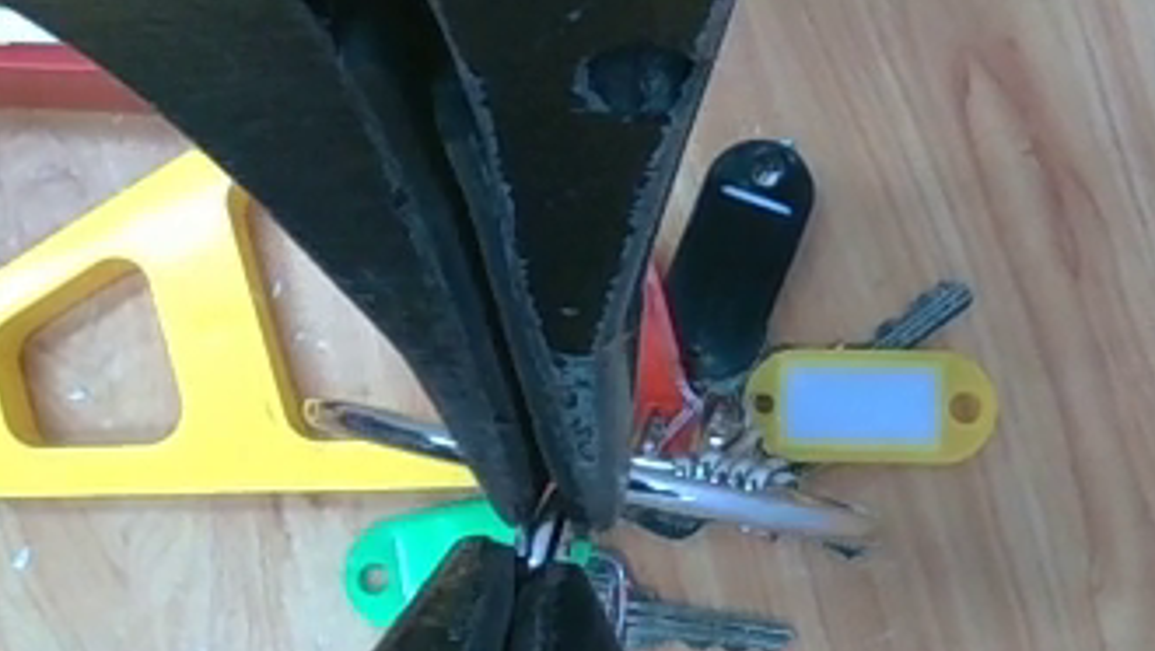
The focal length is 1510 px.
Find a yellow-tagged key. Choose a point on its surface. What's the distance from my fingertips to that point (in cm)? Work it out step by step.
Where the fingertips would meet: at (523, 583), depth ≈ 14.9 cm
Yellow-tagged key: at (852, 407), depth ≈ 28.9 cm
Ahead = object depth - fingertip depth = 28.9 - 14.9 = 14.0 cm
Right of the fingertips ≈ 5.8 cm
Down from the fingertips ≈ -1.7 cm
Straight-line distance = √(ahead² + right² + down²) = √(14.0² + 5.8² + (-1.7)²) = 15.2 cm
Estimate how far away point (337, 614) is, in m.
0.298
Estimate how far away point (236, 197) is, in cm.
29.4
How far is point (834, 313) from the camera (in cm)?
29.9
